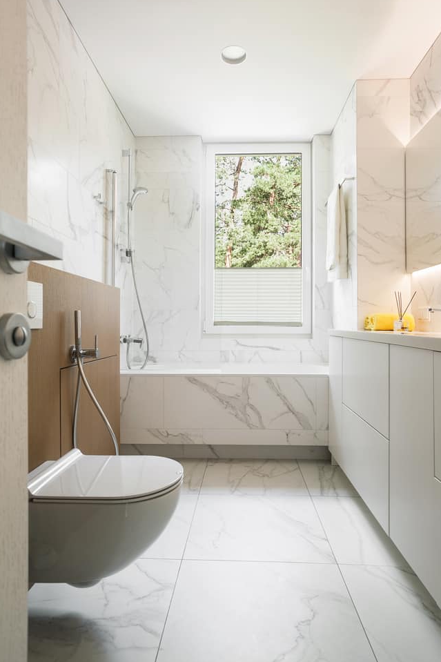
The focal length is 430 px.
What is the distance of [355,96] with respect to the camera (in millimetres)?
2593

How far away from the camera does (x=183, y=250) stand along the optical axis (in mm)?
3391

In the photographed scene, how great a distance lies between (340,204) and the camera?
108 inches

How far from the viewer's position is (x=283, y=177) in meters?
3.49

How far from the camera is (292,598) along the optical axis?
1.29 m

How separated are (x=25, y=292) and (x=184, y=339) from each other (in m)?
2.89

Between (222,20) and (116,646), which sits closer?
(116,646)

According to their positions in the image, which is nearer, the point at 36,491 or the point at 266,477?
the point at 36,491

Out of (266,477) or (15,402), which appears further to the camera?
(266,477)

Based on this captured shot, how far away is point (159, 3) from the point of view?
200 cm

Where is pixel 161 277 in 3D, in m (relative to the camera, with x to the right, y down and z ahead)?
(-0.47, -0.43, 3.40)

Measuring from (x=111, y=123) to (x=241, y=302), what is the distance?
5.22ft

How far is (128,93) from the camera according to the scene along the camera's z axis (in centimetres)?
276

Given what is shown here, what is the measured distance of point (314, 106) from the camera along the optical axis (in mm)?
2879

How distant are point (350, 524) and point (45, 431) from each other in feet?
4.24

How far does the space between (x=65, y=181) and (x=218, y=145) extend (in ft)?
5.79

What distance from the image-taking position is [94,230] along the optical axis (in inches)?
99.2

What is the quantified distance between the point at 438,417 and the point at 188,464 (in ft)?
5.78

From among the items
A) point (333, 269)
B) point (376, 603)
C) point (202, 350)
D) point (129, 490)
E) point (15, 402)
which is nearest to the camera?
point (15, 402)

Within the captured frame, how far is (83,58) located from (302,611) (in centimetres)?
271

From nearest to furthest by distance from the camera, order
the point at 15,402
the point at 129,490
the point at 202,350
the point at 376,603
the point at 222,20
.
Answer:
the point at 15,402 → the point at 129,490 → the point at 376,603 → the point at 222,20 → the point at 202,350

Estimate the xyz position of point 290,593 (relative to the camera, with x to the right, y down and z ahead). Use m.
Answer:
(0.22, 0.82, 1.31)

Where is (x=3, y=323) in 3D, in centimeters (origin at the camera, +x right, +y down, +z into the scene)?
(-23, -1, 44)
